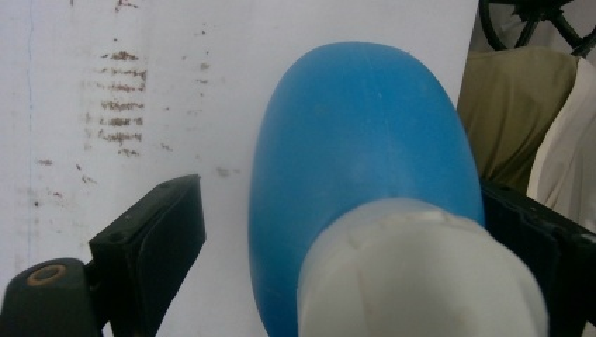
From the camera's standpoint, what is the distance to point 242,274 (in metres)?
0.23

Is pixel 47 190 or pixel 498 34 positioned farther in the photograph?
pixel 498 34

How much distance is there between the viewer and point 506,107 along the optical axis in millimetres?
330

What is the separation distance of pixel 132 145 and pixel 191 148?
4.2 centimetres

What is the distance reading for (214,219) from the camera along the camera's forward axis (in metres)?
0.23

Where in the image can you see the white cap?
(413, 274)

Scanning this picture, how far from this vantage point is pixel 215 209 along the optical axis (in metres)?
0.23

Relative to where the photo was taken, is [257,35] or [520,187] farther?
[520,187]

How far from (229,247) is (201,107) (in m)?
0.10

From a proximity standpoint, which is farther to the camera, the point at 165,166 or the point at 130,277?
the point at 165,166

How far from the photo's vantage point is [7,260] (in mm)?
224

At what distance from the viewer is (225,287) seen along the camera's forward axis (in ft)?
0.77

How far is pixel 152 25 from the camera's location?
0.677 ft

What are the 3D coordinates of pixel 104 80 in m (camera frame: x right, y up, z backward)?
(-0.134, 0.061, -0.210)

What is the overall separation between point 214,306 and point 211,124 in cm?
14.0

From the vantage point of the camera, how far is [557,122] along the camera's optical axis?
323 millimetres

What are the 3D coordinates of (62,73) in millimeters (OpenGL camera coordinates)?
(-162, 66, -208)

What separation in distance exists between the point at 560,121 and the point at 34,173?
48.3cm
